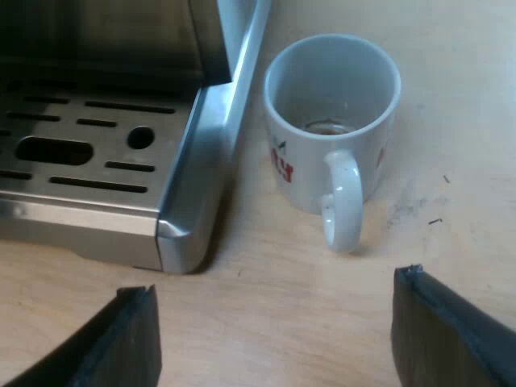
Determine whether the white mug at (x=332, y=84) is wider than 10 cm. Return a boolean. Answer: False
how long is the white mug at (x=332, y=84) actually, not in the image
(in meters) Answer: Probably 0.121 m.
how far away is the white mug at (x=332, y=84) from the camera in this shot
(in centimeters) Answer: I'd say 34.8 cm.
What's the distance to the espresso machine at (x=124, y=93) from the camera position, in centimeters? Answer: It's roughly 35.9 cm from the lens.
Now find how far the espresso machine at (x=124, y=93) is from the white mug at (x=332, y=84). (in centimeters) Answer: Best guess: 15.0 cm.
